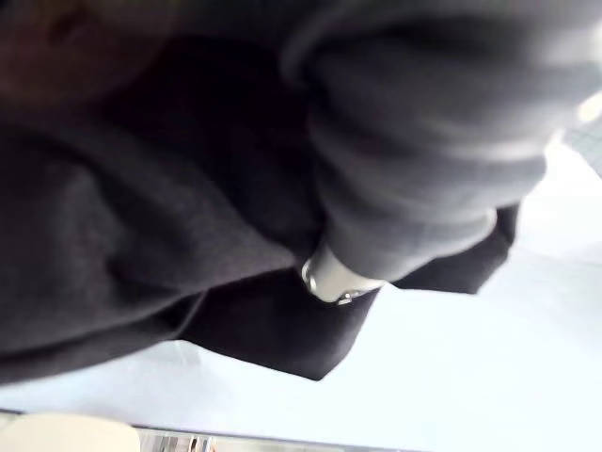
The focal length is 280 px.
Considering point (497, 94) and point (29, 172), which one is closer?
point (497, 94)

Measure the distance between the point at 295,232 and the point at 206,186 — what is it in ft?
0.10

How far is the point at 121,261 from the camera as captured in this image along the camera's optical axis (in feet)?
0.27

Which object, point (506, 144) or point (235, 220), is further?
point (235, 220)

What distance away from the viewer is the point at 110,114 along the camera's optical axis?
9.0 centimetres

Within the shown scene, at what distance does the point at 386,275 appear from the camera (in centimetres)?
8.2

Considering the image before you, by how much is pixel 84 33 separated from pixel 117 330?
97mm

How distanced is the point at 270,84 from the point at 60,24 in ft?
0.20

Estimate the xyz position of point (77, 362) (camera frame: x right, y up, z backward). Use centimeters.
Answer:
(-9.7, -5.3, -12.0)

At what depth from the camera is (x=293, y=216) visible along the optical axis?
8.6 cm

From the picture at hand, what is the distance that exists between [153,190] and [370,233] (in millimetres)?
59

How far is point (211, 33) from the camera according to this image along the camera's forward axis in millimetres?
77

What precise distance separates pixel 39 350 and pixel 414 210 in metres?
0.12

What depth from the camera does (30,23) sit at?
79mm

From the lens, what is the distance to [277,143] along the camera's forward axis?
87 millimetres

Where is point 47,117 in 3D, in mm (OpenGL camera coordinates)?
(-69, 31, -75)

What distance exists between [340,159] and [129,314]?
0.08m

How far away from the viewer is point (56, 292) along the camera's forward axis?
0.08m

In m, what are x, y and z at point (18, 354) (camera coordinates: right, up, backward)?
(-0.088, -0.036, -0.086)

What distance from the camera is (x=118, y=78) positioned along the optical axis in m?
0.09

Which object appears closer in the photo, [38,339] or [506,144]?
[506,144]
